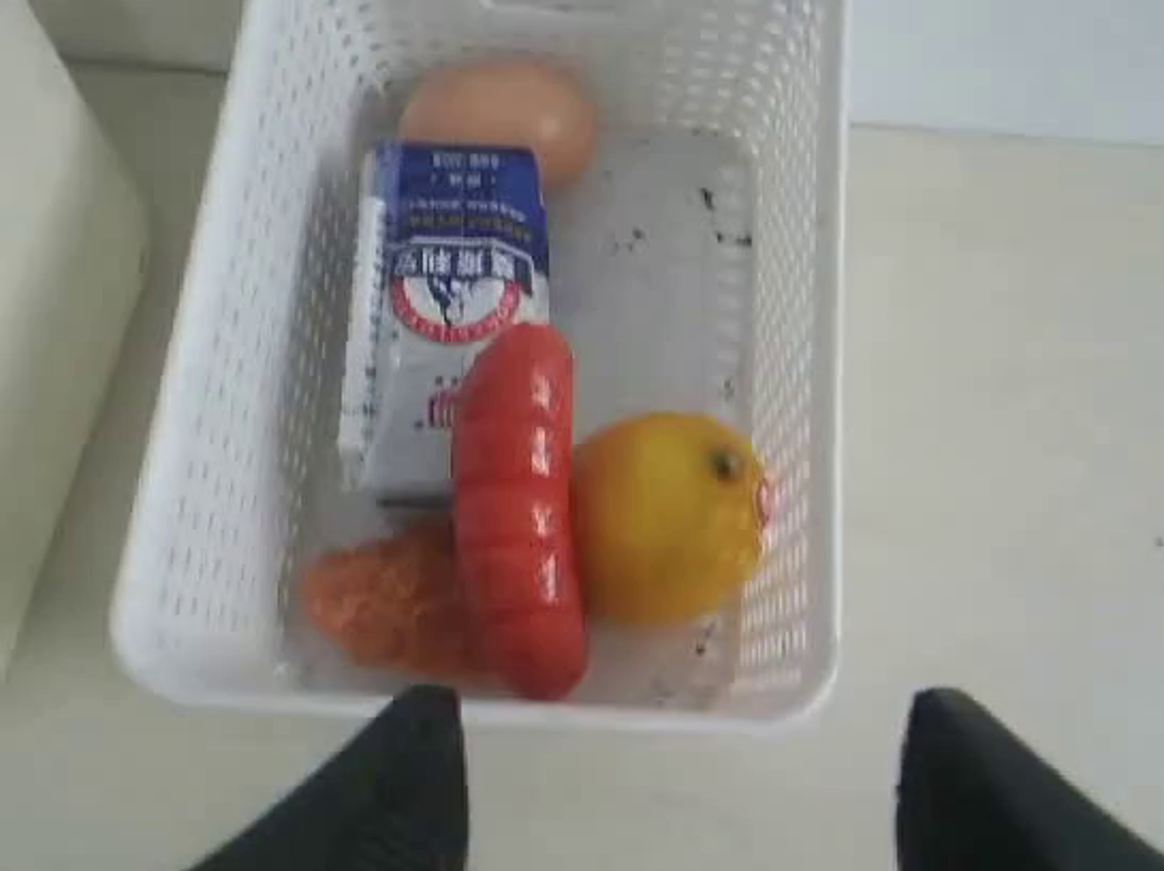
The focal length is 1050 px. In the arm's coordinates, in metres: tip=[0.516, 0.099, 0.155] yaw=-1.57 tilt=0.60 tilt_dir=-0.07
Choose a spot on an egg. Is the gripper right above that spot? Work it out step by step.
Egg: pixel (496, 112)
Going straight down, the gripper lands at: (636, 743)
Offset right in the picture ≈ -0.046 m
Offset up in the picture ≈ 0.175 m
Picture right, in the arm's axes = (cos(yaw), sin(yaw)) = (cos(-1.57), sin(-1.57)) = (0.001, -1.000)
Picture up, in the arm's axes = (-sin(yaw), cos(yaw)) = (1.000, 0.001)
Move = offset right * picture right + offset up * picture up = -0.046 * (0.001, -1.000) + 0.175 * (1.000, 0.001) = (0.175, 0.046) m
Target = tip + move = (0.516, 0.099) + (0.175, 0.046) = (0.691, 0.145) m
Length of the move = sqrt(0.175^2 + 0.046^2) = 0.181 m
Lined up (within 0.02 m)? 0.181 >= 0.02, so no
